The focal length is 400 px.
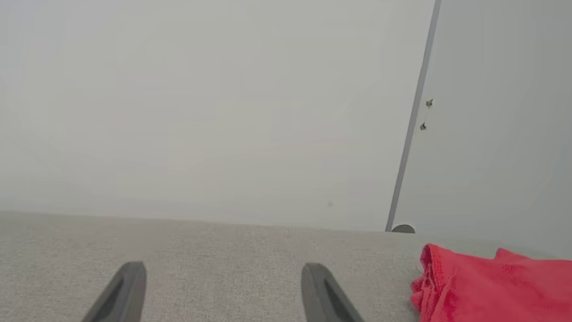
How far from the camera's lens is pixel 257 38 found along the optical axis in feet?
2.009

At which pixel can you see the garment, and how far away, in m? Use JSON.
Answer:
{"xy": [556, 317], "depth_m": 0.289}

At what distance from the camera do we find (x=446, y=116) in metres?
0.734

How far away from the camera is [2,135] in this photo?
0.584m

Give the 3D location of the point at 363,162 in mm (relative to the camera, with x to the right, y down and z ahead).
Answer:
(127, 4, 694)

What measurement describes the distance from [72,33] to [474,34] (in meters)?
0.625

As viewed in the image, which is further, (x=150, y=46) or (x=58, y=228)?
(x=150, y=46)

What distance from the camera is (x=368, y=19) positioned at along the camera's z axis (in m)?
0.631

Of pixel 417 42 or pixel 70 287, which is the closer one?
pixel 70 287

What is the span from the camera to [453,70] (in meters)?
0.711

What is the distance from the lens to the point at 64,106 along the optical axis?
0.591 metres

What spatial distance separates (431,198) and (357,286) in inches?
18.36

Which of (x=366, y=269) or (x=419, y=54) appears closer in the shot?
(x=366, y=269)

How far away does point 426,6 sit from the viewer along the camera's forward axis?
63.9cm

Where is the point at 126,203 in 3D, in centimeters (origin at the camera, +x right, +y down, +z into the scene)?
(-27.7, 7.3, 65.3)

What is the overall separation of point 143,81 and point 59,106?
14.3cm

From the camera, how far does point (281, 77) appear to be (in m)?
0.635

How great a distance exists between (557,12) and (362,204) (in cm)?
42.4
